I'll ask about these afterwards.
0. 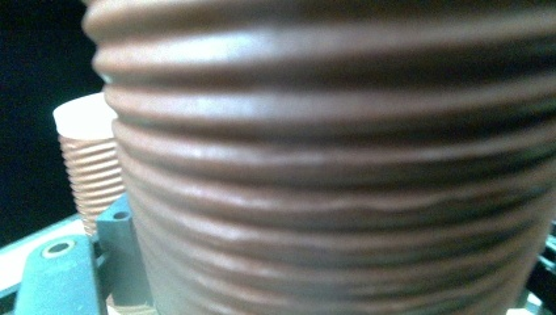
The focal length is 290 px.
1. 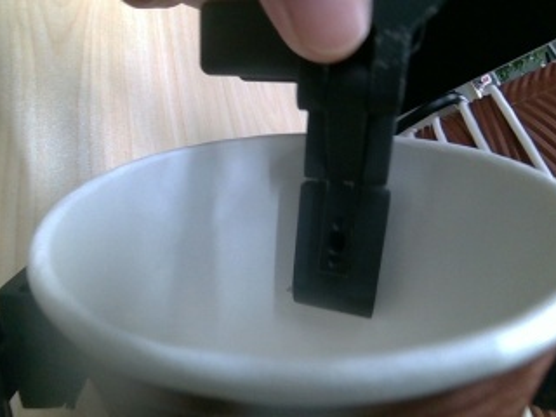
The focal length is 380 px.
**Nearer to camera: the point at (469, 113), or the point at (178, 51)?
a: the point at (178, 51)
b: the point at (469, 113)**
b

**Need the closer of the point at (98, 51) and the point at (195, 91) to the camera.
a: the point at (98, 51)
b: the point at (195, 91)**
a

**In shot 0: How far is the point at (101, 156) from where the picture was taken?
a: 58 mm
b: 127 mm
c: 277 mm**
b

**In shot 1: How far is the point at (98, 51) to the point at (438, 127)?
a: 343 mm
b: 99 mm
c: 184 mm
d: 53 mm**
c

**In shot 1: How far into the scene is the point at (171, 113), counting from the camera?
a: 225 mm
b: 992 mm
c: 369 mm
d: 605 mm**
a

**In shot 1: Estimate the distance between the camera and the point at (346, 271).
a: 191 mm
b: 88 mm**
b

